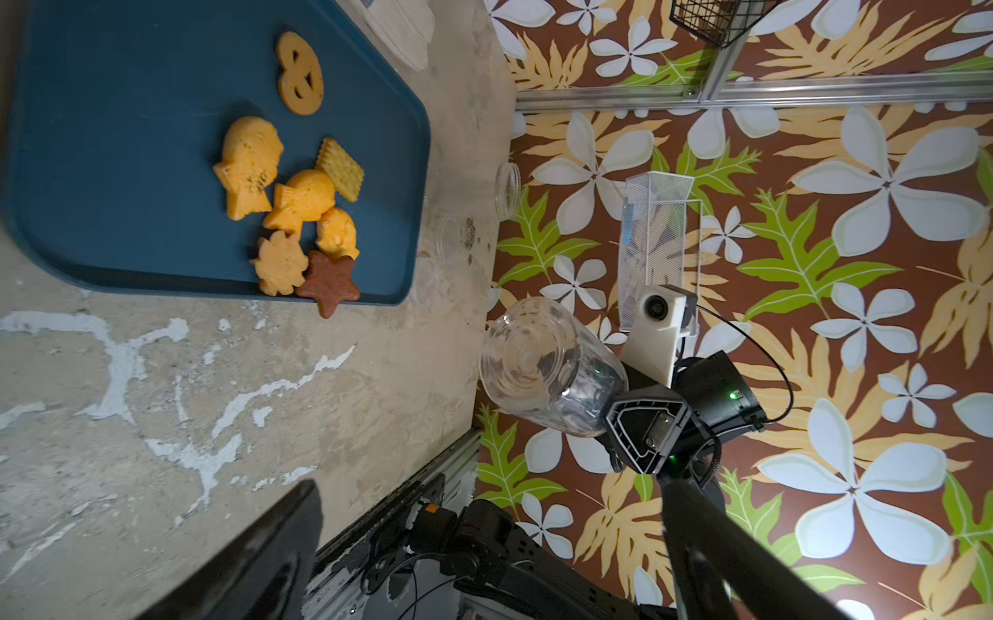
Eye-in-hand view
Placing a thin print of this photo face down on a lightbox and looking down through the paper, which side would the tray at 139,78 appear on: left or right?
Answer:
right
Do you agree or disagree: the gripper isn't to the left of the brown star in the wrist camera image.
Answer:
agree
